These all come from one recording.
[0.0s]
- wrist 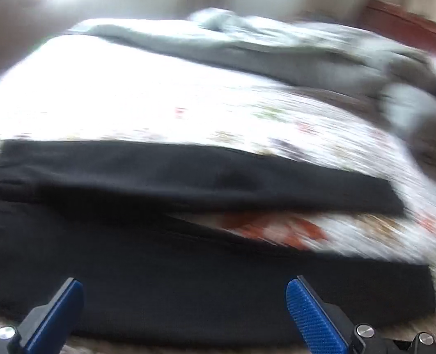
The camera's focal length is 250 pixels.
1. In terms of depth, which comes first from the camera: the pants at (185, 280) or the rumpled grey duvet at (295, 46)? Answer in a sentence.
Of the pants at (185, 280) and the rumpled grey duvet at (295, 46), the lower depth value goes to the pants.
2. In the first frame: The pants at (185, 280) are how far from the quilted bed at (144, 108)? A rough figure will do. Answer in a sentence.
Between the quilted bed at (144, 108) and the pants at (185, 280), the distance is 20 in.
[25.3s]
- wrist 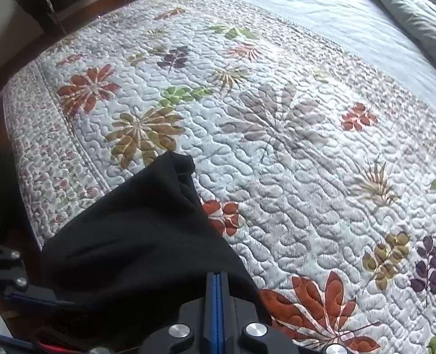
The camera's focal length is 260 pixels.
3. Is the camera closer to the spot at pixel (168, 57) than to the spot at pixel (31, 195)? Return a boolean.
False
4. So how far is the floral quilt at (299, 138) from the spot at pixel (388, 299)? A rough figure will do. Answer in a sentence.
The floral quilt at (299, 138) and the spot at pixel (388, 299) are 11 in apart.
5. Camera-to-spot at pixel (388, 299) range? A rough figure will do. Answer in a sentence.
From where the picture was taken, the spot at pixel (388, 299) is about 10 in away.
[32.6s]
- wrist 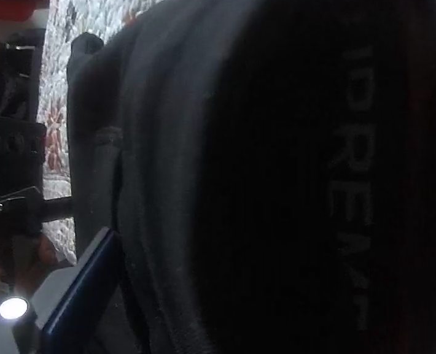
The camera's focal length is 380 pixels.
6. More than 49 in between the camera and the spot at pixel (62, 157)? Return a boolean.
False
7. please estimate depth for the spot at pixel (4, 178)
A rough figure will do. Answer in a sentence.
From the lens, the spot at pixel (4, 178) is about 13 in away.
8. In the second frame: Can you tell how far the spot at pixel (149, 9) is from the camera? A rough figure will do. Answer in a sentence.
The image puts the spot at pixel (149, 9) at a depth of 28 in.
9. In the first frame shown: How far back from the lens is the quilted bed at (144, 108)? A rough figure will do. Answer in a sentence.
Seen from the camera, the quilted bed at (144, 108) lies at a depth of 26 in.
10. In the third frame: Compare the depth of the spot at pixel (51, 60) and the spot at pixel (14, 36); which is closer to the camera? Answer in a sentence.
Between the spot at pixel (51, 60) and the spot at pixel (14, 36), the one that comes first in depth is the spot at pixel (51, 60).
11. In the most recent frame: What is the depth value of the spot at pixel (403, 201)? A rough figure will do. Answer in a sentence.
The depth of the spot at pixel (403, 201) is 3 in.
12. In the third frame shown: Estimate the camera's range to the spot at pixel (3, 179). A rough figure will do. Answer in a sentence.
Measured from the camera, the spot at pixel (3, 179) is 13 in away.
